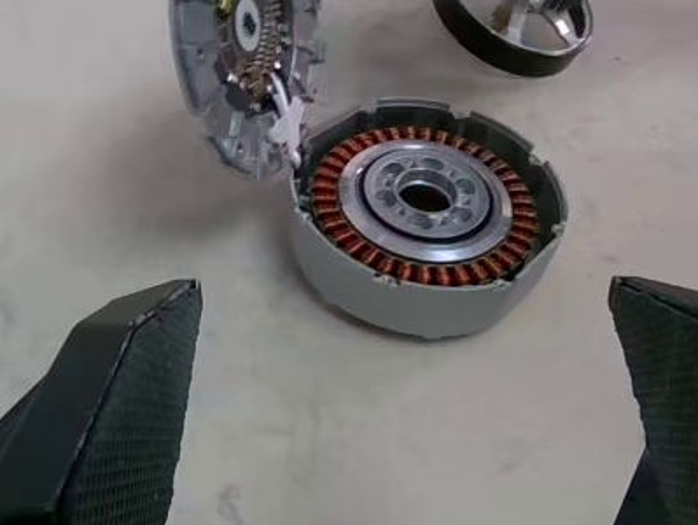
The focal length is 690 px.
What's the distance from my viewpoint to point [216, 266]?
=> 0.215 metres.
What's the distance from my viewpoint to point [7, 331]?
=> 0.188 metres.
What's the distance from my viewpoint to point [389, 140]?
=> 0.227 metres.
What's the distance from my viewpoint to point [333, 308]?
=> 0.210 metres.
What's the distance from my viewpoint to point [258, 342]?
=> 0.199 metres.
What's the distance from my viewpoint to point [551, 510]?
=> 0.176 metres.
